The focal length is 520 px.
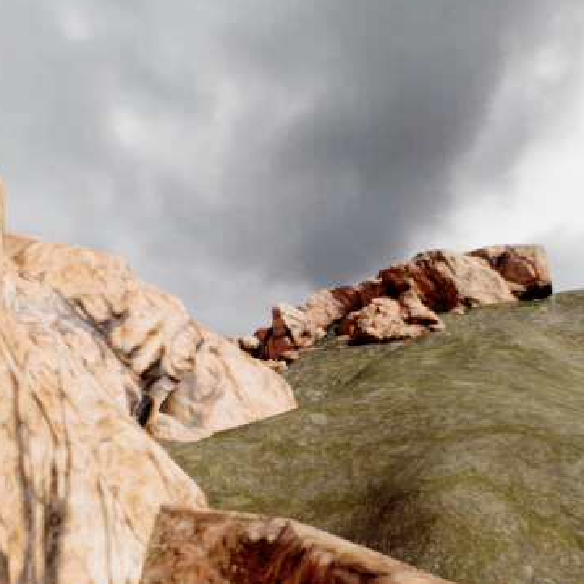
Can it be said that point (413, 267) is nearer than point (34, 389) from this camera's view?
No

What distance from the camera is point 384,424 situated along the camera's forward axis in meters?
16.7

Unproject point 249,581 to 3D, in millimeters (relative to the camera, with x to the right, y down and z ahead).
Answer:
(-703, 4865, 8073)

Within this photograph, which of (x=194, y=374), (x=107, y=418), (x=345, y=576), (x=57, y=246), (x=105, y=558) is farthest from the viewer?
(x=194, y=374)

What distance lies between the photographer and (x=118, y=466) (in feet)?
33.4

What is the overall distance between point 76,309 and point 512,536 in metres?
14.3

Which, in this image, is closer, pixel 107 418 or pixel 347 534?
pixel 347 534

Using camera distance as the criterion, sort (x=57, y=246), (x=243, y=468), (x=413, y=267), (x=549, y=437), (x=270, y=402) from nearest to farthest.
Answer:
(x=549, y=437), (x=243, y=468), (x=57, y=246), (x=270, y=402), (x=413, y=267)

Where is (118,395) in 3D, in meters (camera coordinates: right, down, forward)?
(-5.15, 3.22, 15.63)

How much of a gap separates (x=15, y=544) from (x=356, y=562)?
441 centimetres

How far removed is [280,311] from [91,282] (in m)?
61.8

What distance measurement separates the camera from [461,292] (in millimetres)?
73297

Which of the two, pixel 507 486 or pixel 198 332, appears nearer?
pixel 507 486

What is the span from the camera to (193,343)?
22.2 metres

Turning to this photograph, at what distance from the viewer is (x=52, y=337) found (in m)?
12.4

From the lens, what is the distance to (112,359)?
1685 centimetres

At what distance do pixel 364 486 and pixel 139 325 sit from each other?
10207mm

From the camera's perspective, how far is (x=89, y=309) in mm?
17525

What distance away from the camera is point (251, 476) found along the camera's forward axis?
1483 centimetres

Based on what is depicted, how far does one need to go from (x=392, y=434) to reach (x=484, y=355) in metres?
16.6

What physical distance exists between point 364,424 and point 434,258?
6325 centimetres

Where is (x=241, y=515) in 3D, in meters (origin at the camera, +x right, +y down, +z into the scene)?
(-1.00, 4.52, 9.92)

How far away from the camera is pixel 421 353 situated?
32.6m
